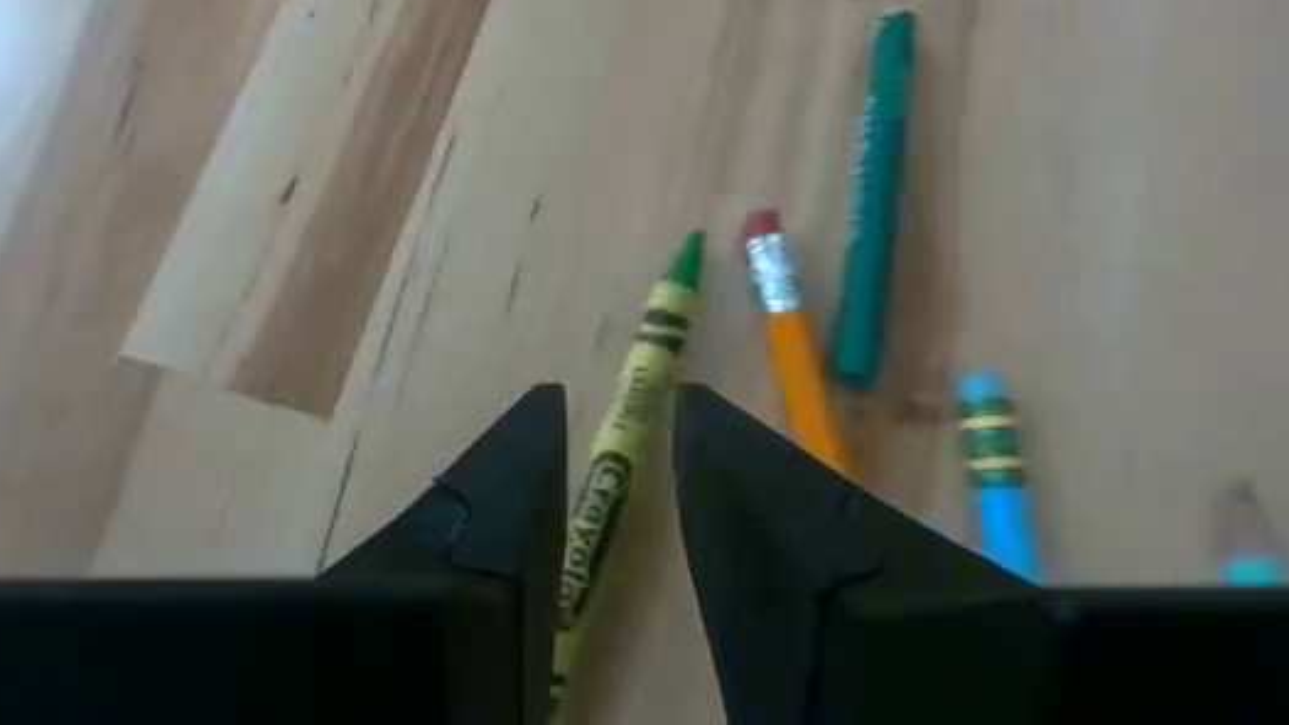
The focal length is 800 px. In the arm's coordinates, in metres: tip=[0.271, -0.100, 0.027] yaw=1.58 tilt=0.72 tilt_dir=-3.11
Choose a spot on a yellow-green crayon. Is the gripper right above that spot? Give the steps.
Yellow-green crayon: at (651, 364)
Spot straight below the gripper: (617, 460)
Offset right in the picture ≈ 0.007 m
Offset up in the picture ≈ 0.016 m
Picture right, in the arm's axes = (cos(yaw), sin(yaw)) = (cos(1.58), sin(1.58)) = (-0.009, 1.000)
Picture up, in the arm's axes = (-sin(yaw), cos(yaw)) = (-1.000, -0.009)
Move = offset right × picture right + offset up × picture up = 0.007 × (-0.009, 1.000) + 0.016 × (-1.000, -0.009) = (-0.016, 0.007) m
Target = tip + move = (0.271, -0.100) + (-0.016, 0.007) = (0.255, -0.093) m
Distance to move = √((-0.016)² + 0.007²) = 0.017 m
Lined up (within 0.02 m)? 0.017 < 0.02, so yes
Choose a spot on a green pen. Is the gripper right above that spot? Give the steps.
Green pen: at (880, 168)
Spot straight below the gripper: (617, 460)
Offset right in the picture ≈ 0.050 m
Offset up in the picture ≈ 0.053 m
Picture right, in the arm's axes = (cos(yaw), sin(yaw)) = (cos(1.58), sin(1.58)) = (-0.009, 1.000)
Picture up, in the arm's axes = (-sin(yaw), cos(yaw)) = (-1.000, -0.009)
Move = offset right × picture right + offset up × picture up = 0.050 × (-0.009, 1.000) + 0.053 × (-1.000, -0.009) = (-0.053, 0.050) m
Target = tip + move = (0.271, -0.100) + (-0.053, 0.050) = (0.218, -0.050) m
Distance to move = √((-0.053)² + 0.050²) = 0.073 m
Lined up (within 0.02 m)? 0.073 ≥ 0.02, so no
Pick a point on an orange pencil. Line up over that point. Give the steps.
Orange pencil: at (772, 256)
Spot straight below the gripper: (617, 460)
Offset right in the picture ≈ 0.029 m
Offset up in the picture ≈ 0.036 m
Picture right, in the arm's axes = (cos(yaw), sin(yaw)) = (cos(1.58), sin(1.58)) = (-0.009, 1.000)
Picture up, in the arm's axes = (-sin(yaw), cos(yaw)) = (-1.000, -0.009)
Move = offset right × picture right + offset up × picture up = 0.029 × (-0.009, 1.000) + 0.036 × (-1.000, -0.009) = (-0.036, 0.029) m
Target = tip + move = (0.271, -0.100) + (-0.036, 0.029) = (0.235, -0.071) m
Distance to move = √((-0.036)² + 0.029²) = 0.046 m
Lined up to begin with (within 0.02 m)? 0.046 ≥ 0.02, so no
